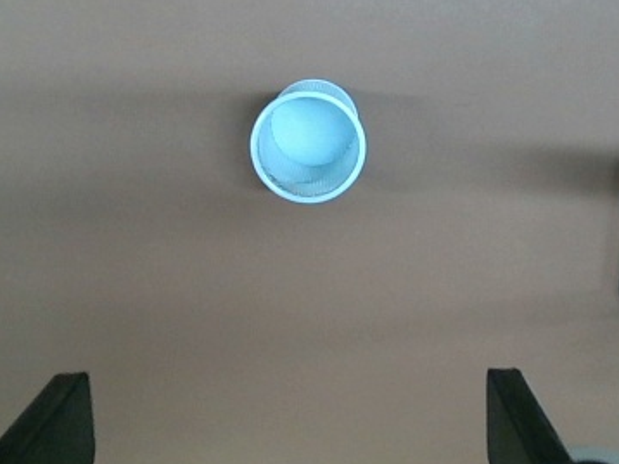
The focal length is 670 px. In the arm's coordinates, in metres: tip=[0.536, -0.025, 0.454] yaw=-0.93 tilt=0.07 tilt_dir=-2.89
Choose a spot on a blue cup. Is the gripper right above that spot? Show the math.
Blue cup: pixel (308, 148)
Spot straight below the gripper: (330, 115)
Gap right in the picture ≈ -0.019 m
Gap up in the picture ≈ -0.029 m
Picture right, in the arm's axes = (cos(yaw), sin(yaw)) = (cos(-0.93), sin(-0.93)) = (0.598, -0.802)
Picture up, in the arm's axes = (-sin(yaw), cos(yaw)) = (0.802, 0.598)
Move = gap right × picture right + gap up × picture up = -0.019 × (0.598, -0.802) + (-0.029) × (0.802, 0.598) = (-0.035, -0.002) m
Goal = tip + move = (0.536, -0.025) + (-0.035, -0.002) = (0.501, -0.027) m
Length of the move = √((-0.035)² + (-0.002)²) = 0.035 m
Lined up (within 0.02 m)? 0.035 ≥ 0.02, so no
